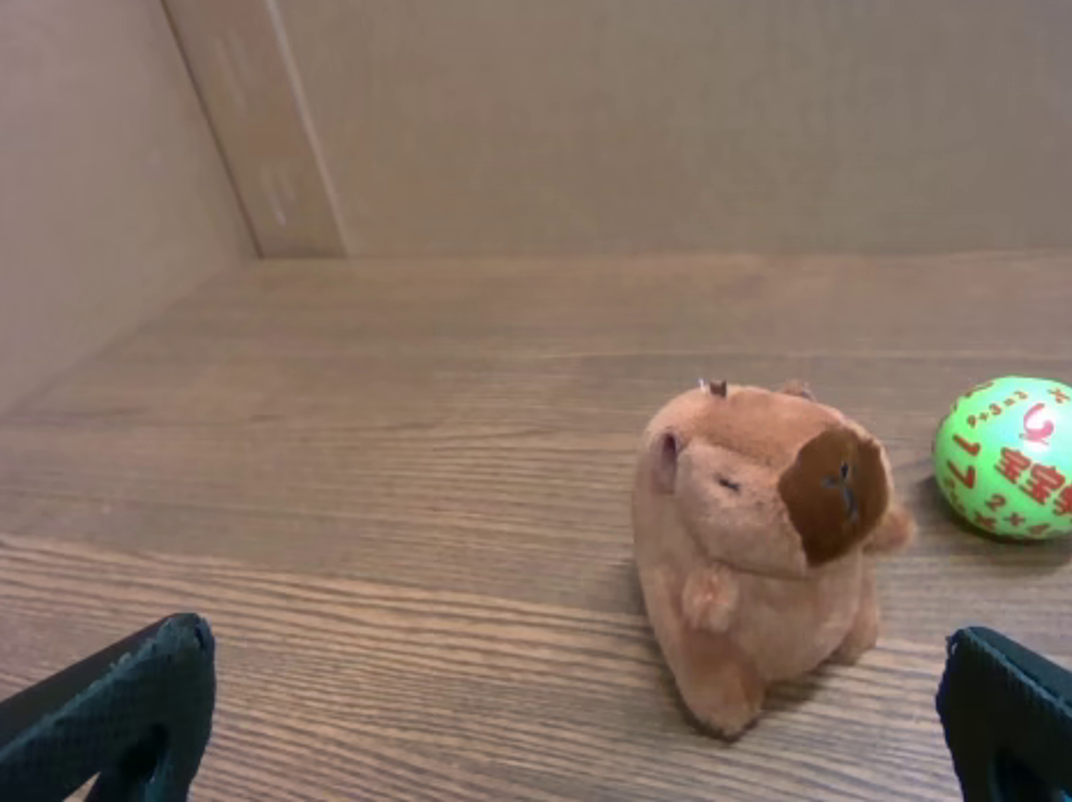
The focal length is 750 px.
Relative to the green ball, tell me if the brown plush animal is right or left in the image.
Left.
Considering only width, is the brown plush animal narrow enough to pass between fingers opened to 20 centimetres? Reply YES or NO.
YES.
